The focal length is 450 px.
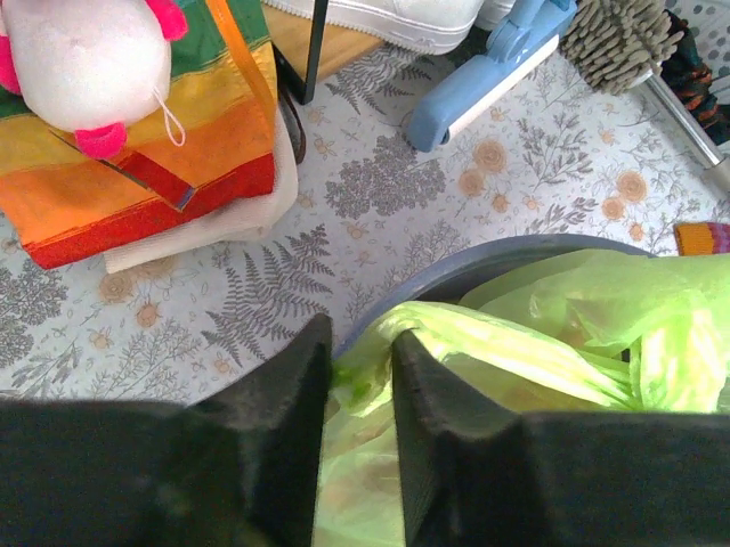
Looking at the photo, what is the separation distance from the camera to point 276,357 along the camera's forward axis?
0.105 m

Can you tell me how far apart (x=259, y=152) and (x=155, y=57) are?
10.6 centimetres

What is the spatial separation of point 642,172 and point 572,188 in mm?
106

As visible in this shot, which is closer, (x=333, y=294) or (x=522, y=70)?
(x=333, y=294)

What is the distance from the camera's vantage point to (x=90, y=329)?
1.286 feet

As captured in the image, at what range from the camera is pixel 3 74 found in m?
0.352

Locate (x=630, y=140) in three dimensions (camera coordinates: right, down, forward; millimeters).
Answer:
(329, -174, 543)

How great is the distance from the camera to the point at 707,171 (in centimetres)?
54.2

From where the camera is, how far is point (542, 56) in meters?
0.502

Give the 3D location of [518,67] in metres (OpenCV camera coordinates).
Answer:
(0.166, -0.230, 0.473)

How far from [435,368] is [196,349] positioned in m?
0.354

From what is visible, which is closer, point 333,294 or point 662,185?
point 333,294

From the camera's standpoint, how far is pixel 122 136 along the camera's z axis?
35.9 centimetres

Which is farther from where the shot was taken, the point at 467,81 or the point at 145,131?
the point at 467,81

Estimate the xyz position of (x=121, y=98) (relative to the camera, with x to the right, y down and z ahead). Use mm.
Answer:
(-191, -143, 344)

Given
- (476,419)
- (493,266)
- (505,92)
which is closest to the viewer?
(476,419)

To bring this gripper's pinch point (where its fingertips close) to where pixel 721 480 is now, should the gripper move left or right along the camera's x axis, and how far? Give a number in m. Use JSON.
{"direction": "right", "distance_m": 0.028}

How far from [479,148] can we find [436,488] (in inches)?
19.17

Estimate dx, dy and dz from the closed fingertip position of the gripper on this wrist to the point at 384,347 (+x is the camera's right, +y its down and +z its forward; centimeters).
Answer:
(0.8, 0.5, -1.5)

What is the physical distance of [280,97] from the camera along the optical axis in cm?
45.4

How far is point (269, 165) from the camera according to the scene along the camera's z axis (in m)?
0.390

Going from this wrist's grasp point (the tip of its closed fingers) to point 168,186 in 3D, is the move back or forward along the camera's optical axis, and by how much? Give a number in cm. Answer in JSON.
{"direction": "forward", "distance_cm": 22.4}

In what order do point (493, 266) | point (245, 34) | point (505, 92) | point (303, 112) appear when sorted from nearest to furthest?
point (493, 266)
point (245, 34)
point (303, 112)
point (505, 92)

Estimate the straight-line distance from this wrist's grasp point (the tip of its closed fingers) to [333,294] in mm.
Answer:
293

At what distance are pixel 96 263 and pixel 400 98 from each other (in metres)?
0.353

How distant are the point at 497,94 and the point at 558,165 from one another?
4.46 inches

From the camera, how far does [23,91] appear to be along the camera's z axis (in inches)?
13.40
